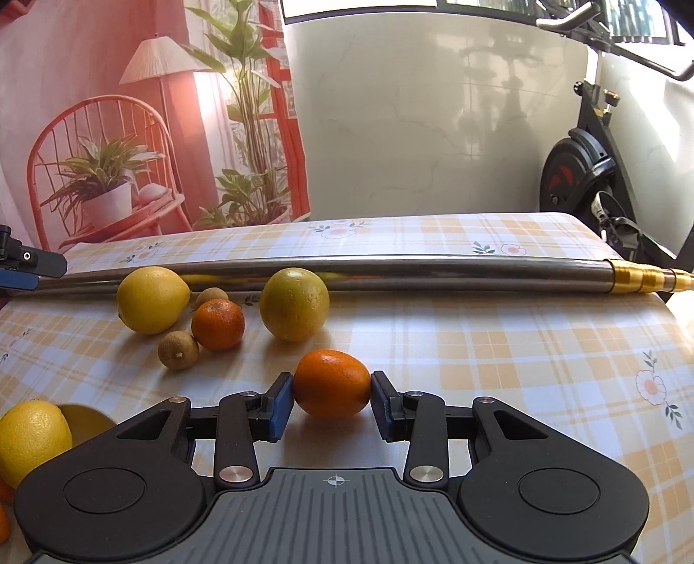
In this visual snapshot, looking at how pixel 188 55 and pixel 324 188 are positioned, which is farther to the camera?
pixel 324 188

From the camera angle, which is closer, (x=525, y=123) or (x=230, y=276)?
(x=230, y=276)

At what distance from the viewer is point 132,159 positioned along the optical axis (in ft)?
2.075

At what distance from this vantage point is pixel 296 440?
0.506 ft

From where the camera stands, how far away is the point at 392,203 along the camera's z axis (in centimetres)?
127.6

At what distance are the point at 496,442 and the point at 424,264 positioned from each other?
175mm

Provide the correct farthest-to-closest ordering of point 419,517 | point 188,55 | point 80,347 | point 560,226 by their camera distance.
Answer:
point 188,55 → point 560,226 → point 80,347 → point 419,517

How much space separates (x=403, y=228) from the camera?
13.51 inches

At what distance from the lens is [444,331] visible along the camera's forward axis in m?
0.204

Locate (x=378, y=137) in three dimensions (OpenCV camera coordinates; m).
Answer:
(0.176, -0.644, 1.126)

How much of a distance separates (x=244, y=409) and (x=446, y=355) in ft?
0.454

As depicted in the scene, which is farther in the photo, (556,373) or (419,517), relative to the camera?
(556,373)

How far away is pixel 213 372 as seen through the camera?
0.200 metres

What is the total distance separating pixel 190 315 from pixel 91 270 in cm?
27.3

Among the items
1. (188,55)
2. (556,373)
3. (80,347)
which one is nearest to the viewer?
(556,373)

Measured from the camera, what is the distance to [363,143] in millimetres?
1149

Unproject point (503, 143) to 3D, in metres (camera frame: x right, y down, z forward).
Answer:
(0.679, -0.640, 1.044)

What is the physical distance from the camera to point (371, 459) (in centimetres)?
14.1

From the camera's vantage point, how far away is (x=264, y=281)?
25.2 centimetres

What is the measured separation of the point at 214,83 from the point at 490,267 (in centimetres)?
90.5

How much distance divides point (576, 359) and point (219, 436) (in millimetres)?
206

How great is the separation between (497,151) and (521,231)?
1.029 metres

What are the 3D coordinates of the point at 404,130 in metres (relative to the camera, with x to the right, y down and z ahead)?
(0.274, -0.666, 1.097)
